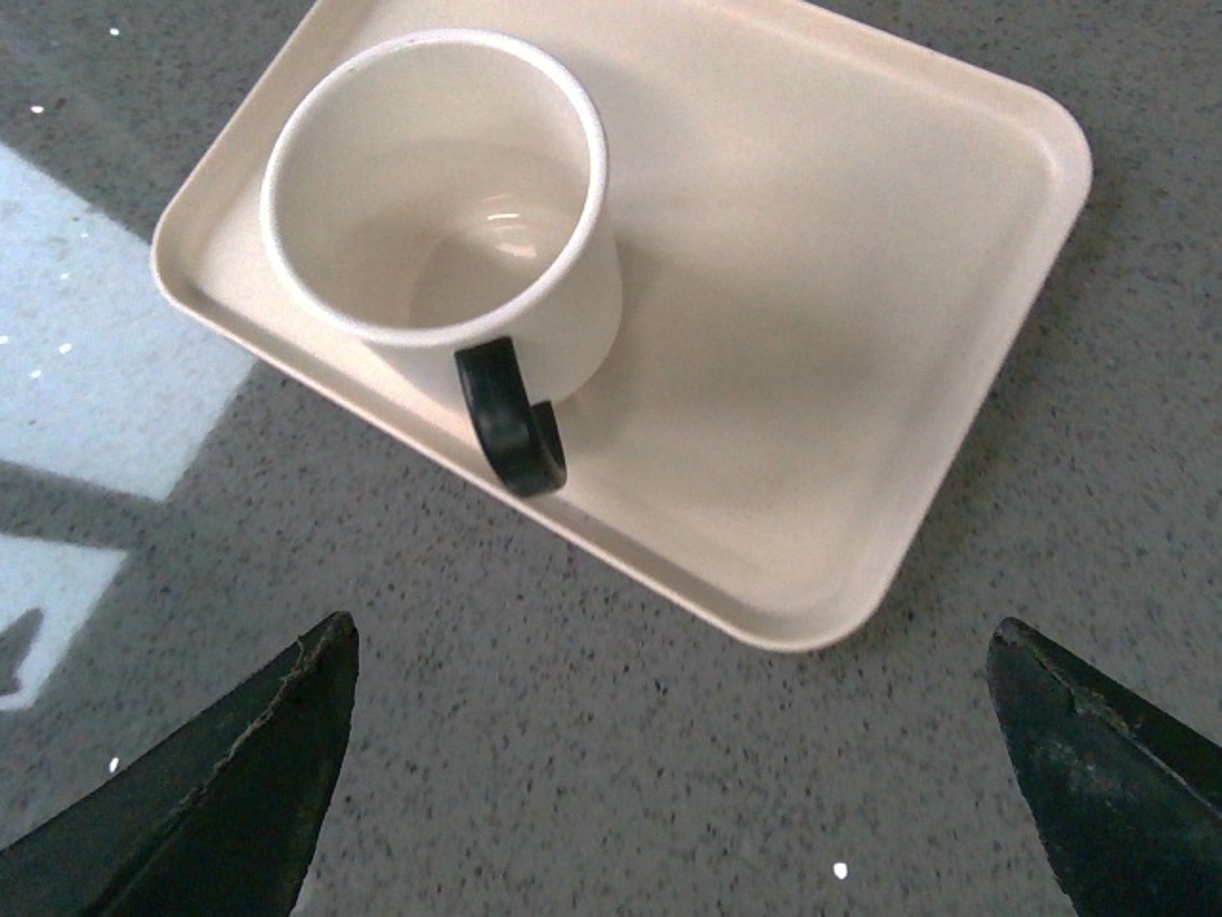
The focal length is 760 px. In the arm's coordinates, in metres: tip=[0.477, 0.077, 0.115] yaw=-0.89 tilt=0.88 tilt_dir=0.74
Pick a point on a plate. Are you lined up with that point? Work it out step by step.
Plate: pixel (820, 323)
Where the gripper would land if it went straight down: (665, 703)
Gap right in the picture: about 0.057 m
Gap up in the picture: about 0.129 m
Picture right, in the arm's axes = (cos(yaw), sin(yaw)) = (cos(-0.89), sin(-0.89)) = (0.629, -0.777)
Picture up, in the arm's axes = (-sin(yaw), cos(yaw)) = (0.777, 0.629)
Move = gap right * picture right + gap up * picture up = 0.057 * (0.629, -0.777) + 0.129 * (0.777, 0.629) = (0.136, 0.037) m
New position = tip + move = (0.477, 0.077) + (0.136, 0.037) = (0.613, 0.114) m
Distance to move = sqrt(0.136^2 + 0.037^2) = 0.141 m
Lined up (within 0.02 m)? 0.141 >= 0.02, so no
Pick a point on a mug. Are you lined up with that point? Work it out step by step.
Mug: pixel (442, 209)
Where the gripper would land if it went straight down: (665, 703)
Gap right in the picture: about -0.078 m
Gap up in the picture: about 0.169 m
Picture right, in the arm's axes = (cos(yaw), sin(yaw)) = (cos(-0.89), sin(-0.89)) = (0.629, -0.777)
Picture up, in the arm's axes = (-sin(yaw), cos(yaw)) = (0.777, 0.629)
Move = gap right * picture right + gap up * picture up = -0.078 * (0.629, -0.777) + 0.169 * (0.777, 0.629) = (0.082, 0.167) m
New position = tip + move = (0.477, 0.077) + (0.082, 0.167) = (0.559, 0.244) m
Distance to move = sqrt(0.082^2 + 0.167^2) = 0.186 m
Lined up (within 0.02 m)? 0.186 >= 0.02, so no
